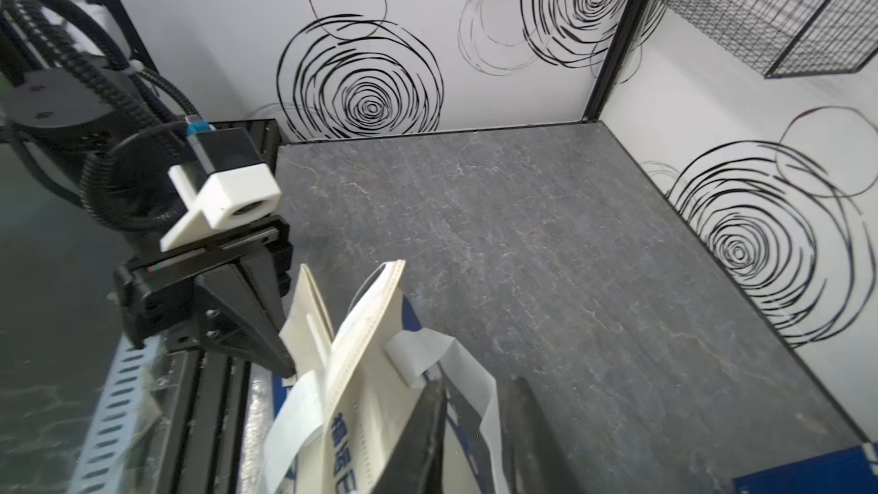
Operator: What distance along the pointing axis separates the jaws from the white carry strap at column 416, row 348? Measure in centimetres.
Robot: 8.2 cm
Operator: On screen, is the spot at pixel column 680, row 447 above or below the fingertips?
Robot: below
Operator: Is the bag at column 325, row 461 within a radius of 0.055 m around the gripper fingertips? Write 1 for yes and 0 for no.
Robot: 0
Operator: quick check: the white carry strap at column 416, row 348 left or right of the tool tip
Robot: left
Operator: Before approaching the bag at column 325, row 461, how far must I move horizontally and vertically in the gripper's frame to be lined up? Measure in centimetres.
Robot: left 6.6 cm and down 7.2 cm
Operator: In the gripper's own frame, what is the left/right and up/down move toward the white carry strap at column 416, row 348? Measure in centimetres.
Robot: left 3.7 cm and down 7.6 cm
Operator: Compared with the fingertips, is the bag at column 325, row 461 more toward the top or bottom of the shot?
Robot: bottom
